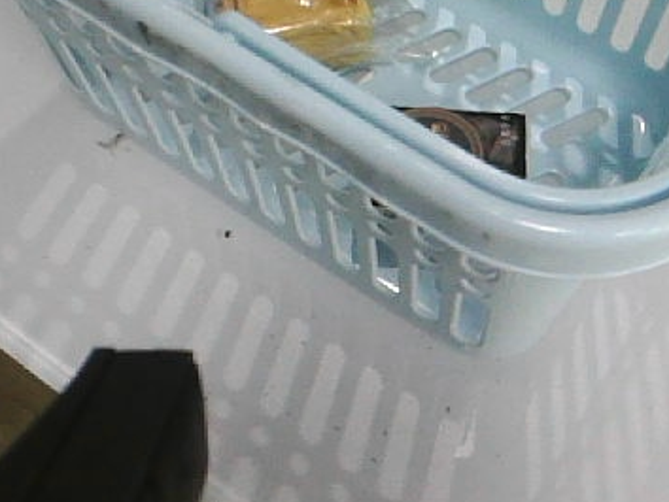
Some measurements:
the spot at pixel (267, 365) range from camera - 40.1 centimetres
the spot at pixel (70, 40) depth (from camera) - 37.0 centimetres
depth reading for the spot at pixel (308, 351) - 40.3 centimetres
